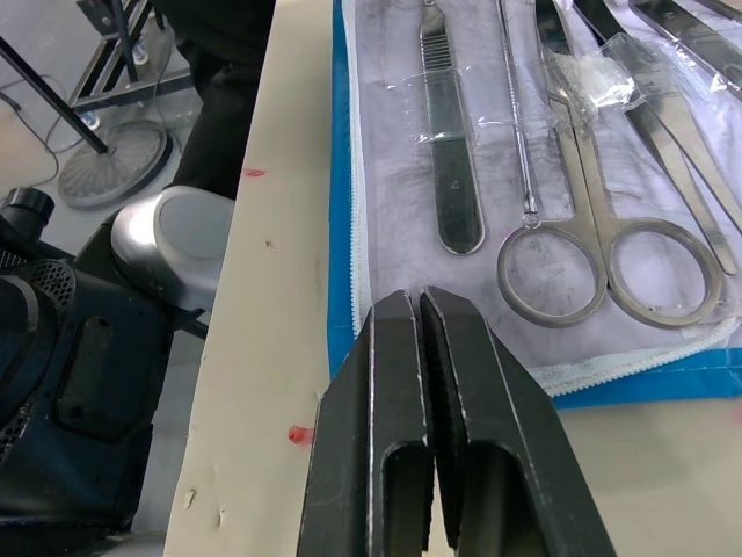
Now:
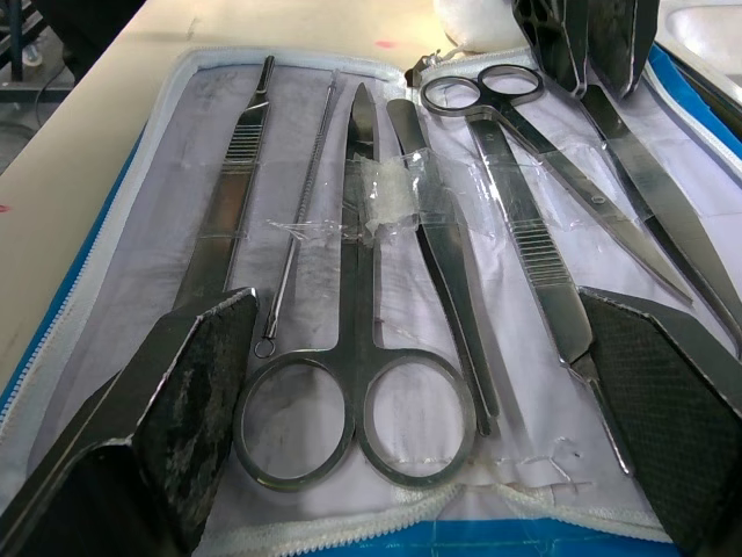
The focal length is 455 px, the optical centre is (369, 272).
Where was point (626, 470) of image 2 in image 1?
out of view
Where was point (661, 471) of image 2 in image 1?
on the gripper
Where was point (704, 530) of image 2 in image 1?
on the gripper
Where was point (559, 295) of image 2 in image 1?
out of view
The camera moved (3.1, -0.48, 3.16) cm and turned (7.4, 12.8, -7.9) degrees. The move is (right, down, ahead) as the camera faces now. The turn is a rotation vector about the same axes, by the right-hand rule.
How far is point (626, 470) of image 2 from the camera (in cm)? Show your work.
In image 1: out of view, so can't triangulate
Depth ≈ 7.9 cm
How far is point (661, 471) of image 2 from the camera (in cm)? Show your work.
In image 1: it moves with the camera, so can't triangulate
Depth ≈ 7.2 cm
